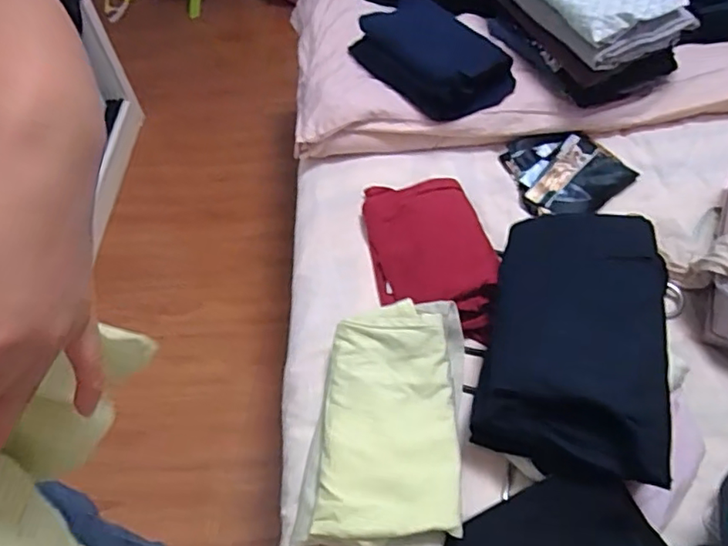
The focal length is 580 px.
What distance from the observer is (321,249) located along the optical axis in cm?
89.4

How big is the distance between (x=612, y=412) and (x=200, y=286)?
3.702 feet

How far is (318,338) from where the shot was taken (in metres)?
0.79

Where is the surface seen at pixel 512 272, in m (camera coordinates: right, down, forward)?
(0.184, -0.001, 0.710)

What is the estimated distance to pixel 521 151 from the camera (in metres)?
0.97

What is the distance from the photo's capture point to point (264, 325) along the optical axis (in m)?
1.33

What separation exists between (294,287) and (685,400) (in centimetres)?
54.1

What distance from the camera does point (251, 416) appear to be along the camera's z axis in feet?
4.00

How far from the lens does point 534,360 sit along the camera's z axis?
2.024ft

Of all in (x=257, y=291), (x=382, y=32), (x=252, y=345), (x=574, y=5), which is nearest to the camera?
(x=574, y=5)

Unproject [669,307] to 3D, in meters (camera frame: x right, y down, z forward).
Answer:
(0.420, 0.047, 0.771)

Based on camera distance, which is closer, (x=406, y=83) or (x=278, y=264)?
(x=406, y=83)

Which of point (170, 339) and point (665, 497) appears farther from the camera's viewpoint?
point (170, 339)

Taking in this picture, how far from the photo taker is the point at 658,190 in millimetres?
909

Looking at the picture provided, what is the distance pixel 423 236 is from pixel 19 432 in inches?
22.34

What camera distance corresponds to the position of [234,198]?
168.0cm

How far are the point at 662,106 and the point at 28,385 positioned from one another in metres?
1.05

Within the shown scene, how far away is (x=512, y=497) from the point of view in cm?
61.2

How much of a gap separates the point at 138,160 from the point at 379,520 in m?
1.61

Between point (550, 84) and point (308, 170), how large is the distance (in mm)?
447

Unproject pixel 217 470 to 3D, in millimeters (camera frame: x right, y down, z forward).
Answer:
(-284, 384, 1154)

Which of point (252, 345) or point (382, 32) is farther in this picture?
point (252, 345)

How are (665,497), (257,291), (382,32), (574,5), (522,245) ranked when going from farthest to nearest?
(257,291) → (382,32) → (574,5) → (522,245) → (665,497)
